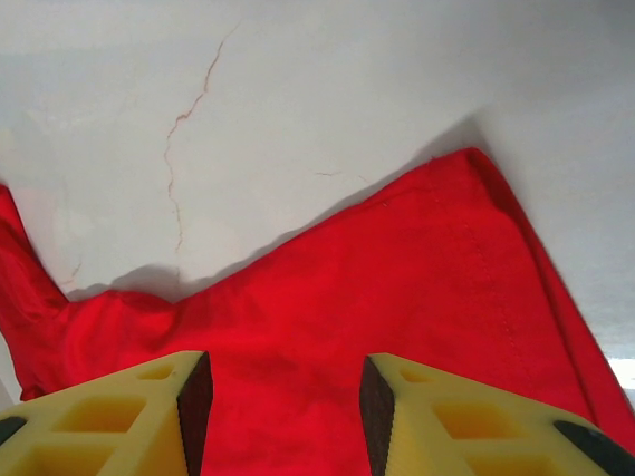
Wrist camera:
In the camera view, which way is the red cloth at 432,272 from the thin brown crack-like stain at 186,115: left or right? right
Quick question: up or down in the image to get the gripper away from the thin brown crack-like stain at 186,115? down
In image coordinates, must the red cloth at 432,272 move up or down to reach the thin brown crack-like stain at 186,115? up
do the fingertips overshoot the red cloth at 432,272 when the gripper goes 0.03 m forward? no
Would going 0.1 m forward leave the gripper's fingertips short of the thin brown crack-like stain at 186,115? yes
